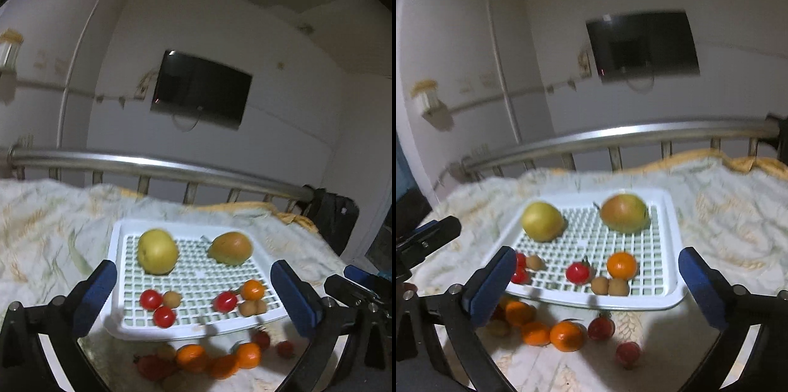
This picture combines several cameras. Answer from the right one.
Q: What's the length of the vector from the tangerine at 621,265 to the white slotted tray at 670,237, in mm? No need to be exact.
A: 93mm
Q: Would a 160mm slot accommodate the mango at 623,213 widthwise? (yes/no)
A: Yes
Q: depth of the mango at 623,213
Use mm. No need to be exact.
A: 298mm
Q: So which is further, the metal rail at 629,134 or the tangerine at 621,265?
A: The metal rail
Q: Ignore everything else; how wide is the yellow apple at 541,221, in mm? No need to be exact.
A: 78mm
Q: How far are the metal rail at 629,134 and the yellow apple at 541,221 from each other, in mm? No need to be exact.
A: 309mm
